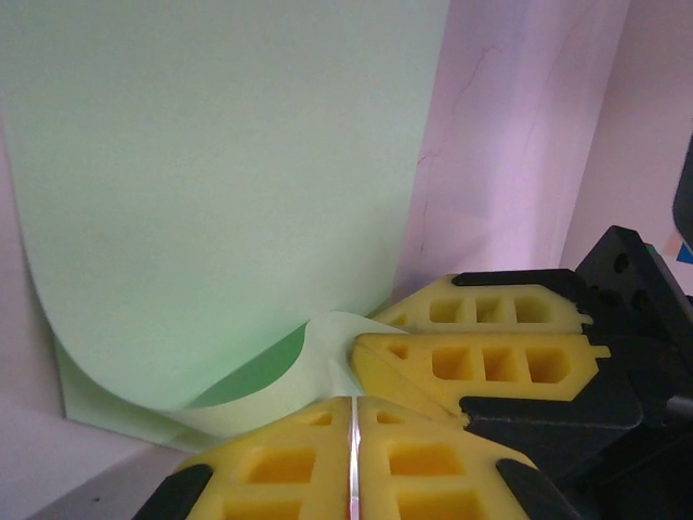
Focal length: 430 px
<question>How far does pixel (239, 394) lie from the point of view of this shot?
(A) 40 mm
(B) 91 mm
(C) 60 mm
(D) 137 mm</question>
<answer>(B)</answer>
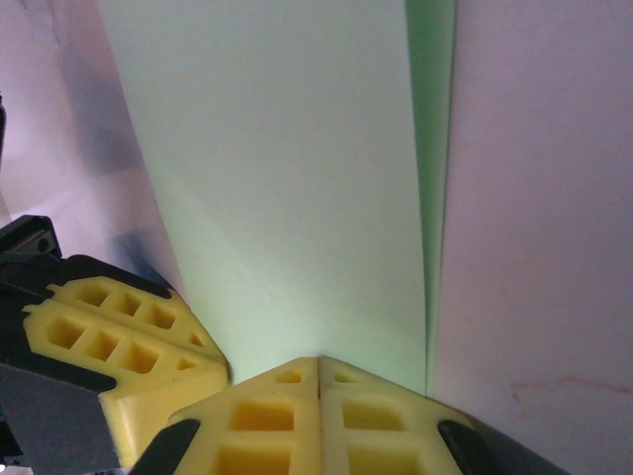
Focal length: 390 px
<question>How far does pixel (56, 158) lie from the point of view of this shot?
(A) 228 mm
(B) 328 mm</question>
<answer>(A)</answer>
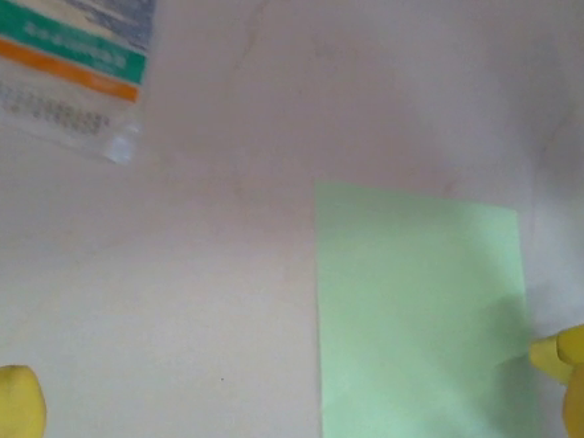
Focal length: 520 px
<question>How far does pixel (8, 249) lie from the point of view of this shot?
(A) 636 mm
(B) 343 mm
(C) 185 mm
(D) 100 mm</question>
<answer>(C)</answer>
